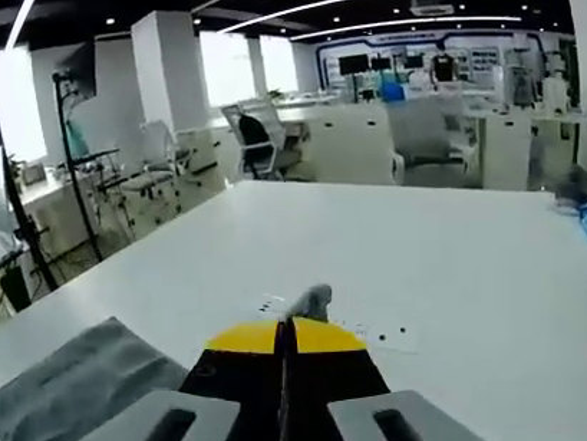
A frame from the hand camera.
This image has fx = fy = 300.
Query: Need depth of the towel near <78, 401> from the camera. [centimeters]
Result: 29.9 cm
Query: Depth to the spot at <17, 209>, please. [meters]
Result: 0.615 m
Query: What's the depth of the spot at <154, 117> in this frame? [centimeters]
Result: 400.5 cm
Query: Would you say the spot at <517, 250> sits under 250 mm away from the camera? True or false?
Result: False
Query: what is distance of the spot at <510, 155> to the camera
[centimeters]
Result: 198.3 cm
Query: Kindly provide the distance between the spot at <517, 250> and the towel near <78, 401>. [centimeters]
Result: 81.3 cm
